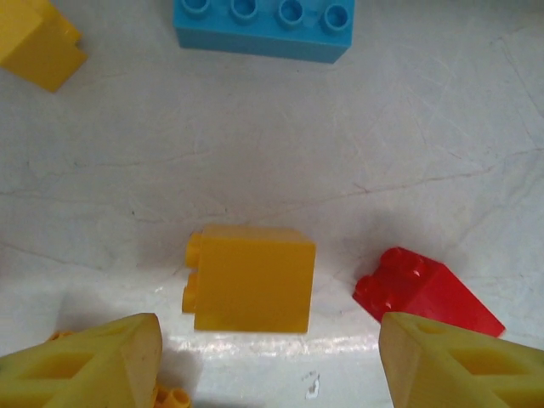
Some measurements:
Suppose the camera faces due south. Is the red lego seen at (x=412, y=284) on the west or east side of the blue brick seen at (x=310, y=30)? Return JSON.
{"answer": "west"}

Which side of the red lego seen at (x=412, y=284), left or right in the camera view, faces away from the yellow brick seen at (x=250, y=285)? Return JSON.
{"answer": "right"}

